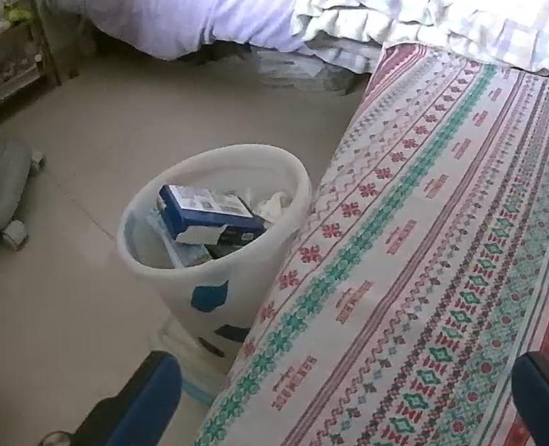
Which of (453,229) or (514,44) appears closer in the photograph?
(453,229)

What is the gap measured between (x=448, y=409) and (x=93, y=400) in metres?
0.549

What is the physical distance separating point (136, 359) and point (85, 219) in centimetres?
38.5

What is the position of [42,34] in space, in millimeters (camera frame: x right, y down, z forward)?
(-963, -750, 1316)

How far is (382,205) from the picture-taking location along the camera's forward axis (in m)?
0.323

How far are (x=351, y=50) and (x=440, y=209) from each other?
0.439m

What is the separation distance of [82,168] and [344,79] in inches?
28.70

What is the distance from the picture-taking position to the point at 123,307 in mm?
667

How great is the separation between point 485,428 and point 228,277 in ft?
0.668

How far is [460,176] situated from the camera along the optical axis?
0.339m

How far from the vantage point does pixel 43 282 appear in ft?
2.393

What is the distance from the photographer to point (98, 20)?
1173 mm

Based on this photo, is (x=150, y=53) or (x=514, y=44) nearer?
(x=514, y=44)

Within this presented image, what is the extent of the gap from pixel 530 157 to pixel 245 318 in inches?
12.56

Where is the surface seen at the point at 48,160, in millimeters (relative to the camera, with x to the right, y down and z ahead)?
(-660, -184, 1040)

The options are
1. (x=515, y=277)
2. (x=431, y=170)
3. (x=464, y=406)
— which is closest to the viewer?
(x=464, y=406)

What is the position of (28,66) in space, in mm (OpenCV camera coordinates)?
(-998, -614, 1313)

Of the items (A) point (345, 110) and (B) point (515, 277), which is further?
(A) point (345, 110)

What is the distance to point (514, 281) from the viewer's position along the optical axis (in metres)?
0.256

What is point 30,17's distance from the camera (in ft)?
4.002

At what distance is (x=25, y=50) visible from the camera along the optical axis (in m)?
1.319

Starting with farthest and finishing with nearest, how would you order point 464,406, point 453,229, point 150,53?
point 150,53, point 453,229, point 464,406

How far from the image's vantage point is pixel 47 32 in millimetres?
1352
